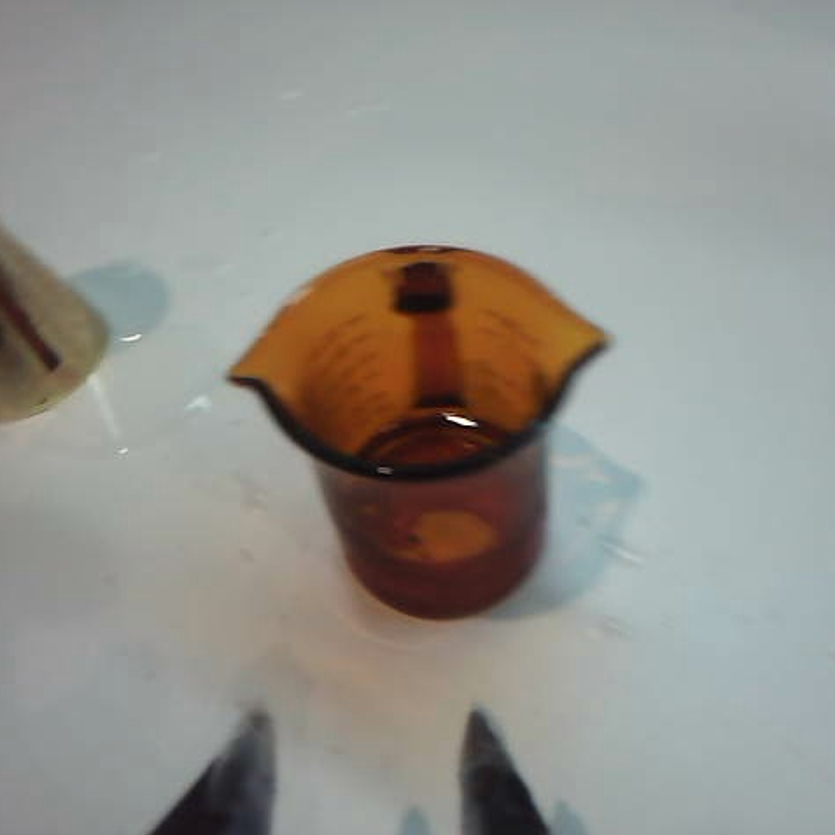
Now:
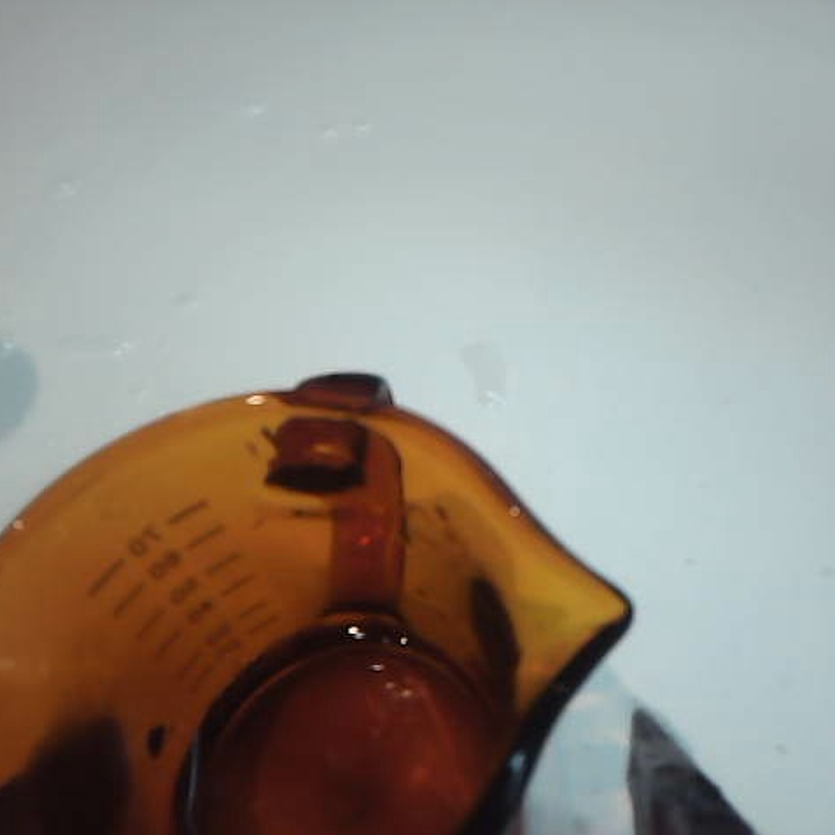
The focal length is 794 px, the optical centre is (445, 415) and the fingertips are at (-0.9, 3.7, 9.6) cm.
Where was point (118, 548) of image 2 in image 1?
[323, 335]
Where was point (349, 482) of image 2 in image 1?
[437, 305]
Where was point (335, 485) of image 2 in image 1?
[429, 307]
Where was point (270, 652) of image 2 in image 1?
[385, 430]
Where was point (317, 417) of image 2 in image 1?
[419, 262]
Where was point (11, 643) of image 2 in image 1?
[283, 376]
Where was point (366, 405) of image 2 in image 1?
[447, 255]
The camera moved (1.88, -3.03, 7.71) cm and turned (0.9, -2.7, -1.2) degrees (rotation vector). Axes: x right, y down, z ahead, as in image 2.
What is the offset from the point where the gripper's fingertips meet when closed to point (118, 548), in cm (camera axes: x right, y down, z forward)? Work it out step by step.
Match in image 1: (323, 335)
Lens distortion: small
Corrected for the turn = (323, 335) rotated by (-0.9, 2.7, 1.2) degrees = (363, 346)
Parallax in x = 363 - 118 = 245 px
Pixels from centre = 363 - 445 = -82 px
Depth = (focal length × move right - pixels from centre × move ahead) / parallax = (794 × 1.88 - (-82) × 7.71) / 245 = (1492.72 - (-632.22)) / 245 = 2124.94 / 245 = 8.7 cm
Right of the camera = (x - centre x) × depth / focal length = (118 - 445) × 8.7 / 794 = -3.6 cm
Down from the camera = (y - centre y) × depth / focal length = (548 - 415) × 8.7 / 794 = 1.5 cm
Offset = (right, down, depth) - fingertips = (-3.6, 1.5, 8.7) - (-0.9, 3.7, 9.6) = (-2.7, -2.2, -0.9) cm
If I closed now, would that point be between the fingertips? no
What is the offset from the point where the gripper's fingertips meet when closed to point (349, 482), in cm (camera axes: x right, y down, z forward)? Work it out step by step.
Match in image 1: (437, 305)
Lens distortion: small
Corrected for the turn = (437, 305) rotated by (-0.9, 2.7, 1.2) degrees = (477, 318)
Parallax in y = 318 - 482 = -164 px
Pixels from centre = 318 - 415 = -97 px
Depth = (focal length × move down - pixels from centre × move ahead) / parallax = (794 × (-3.03) - (-97) × 7.71) / (-164) = (-2405.82 - (-747.87)) / (-164) = -1657.95 / (-164) = 10.1 cm
Right of the camera = (x - centre x) × depth / focal length = (349 - 445) × 10.1 / 794 = -1.2 cm
Down from the camera = (y - centre y) × depth / focal length = (482 - 415) × 10.1 / 794 = 0.9 cm
Offset = (right, down, depth) - fingertips = (-1.2, 0.9, 10.1) - (-0.9, 3.7, 9.6) = (-0.3, -2.8, 0.5) cm
If I closed now, would that point be between the fingertips? no
